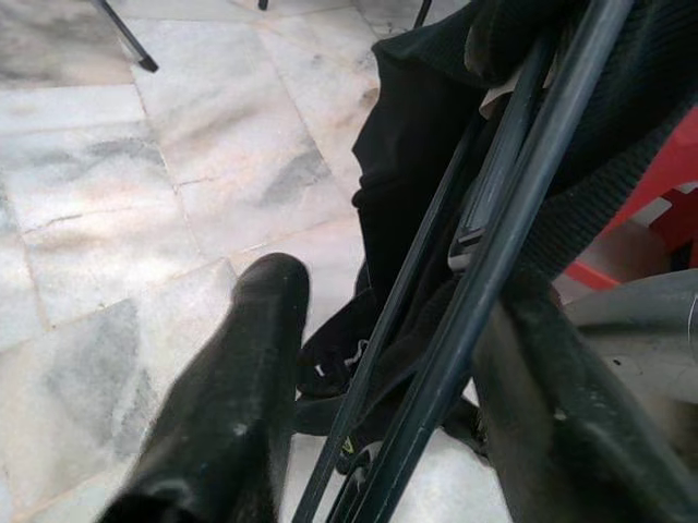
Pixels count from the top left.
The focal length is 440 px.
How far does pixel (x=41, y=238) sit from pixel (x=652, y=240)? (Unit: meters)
1.216 m
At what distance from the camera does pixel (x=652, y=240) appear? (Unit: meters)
0.941 m
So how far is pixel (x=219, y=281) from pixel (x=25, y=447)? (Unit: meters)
0.370 m
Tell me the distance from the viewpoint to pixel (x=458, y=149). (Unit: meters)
0.144 m
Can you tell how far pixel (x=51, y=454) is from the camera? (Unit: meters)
0.631 m
